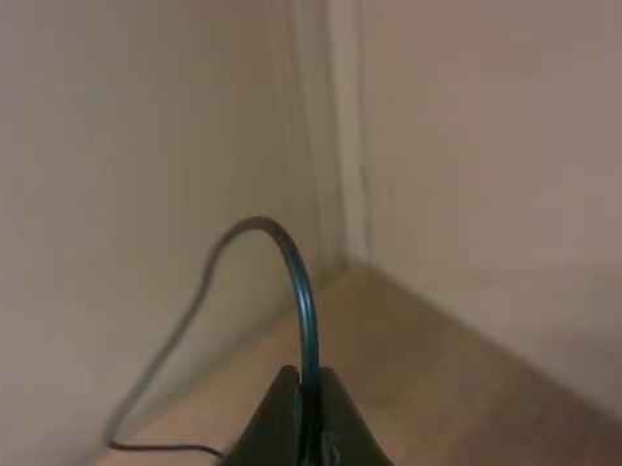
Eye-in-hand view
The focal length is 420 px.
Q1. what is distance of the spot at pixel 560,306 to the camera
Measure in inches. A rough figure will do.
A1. 12 inches.

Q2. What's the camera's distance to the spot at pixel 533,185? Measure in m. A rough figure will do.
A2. 0.28 meters.

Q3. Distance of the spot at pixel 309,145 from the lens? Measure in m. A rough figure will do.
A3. 0.37 meters.

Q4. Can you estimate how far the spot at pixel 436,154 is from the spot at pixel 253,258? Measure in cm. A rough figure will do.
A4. 18 centimeters.

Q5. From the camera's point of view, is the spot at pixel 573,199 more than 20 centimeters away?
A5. Yes.

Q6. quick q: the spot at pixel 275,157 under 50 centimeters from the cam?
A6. Yes.

